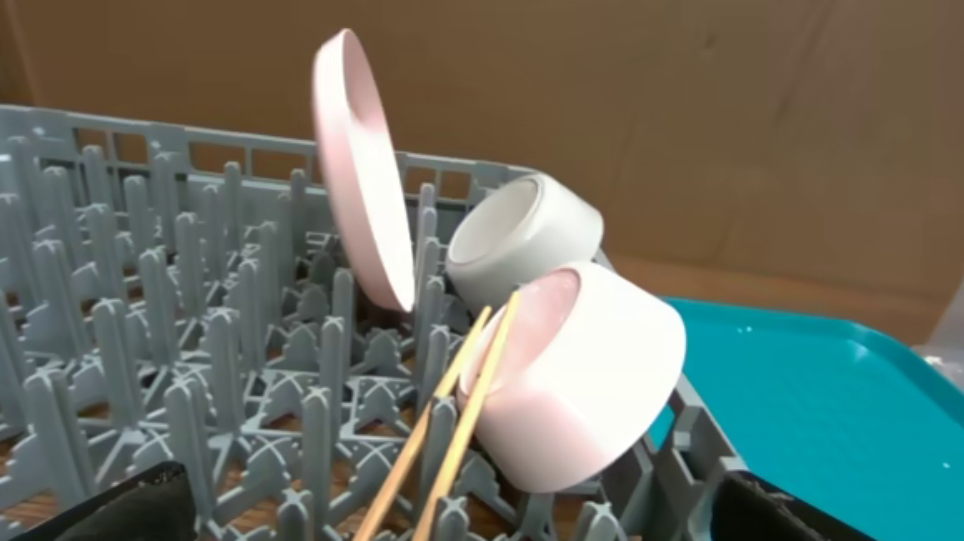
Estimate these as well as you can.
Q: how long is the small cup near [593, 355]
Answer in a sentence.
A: I'd put the small cup near [593, 355] at 10.2 cm.
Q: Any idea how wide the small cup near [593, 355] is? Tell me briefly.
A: 7.1 cm, roughly.
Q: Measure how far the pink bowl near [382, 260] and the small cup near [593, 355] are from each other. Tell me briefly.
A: approx 13.2 cm
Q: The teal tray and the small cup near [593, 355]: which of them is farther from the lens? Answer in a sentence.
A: My answer is the teal tray.
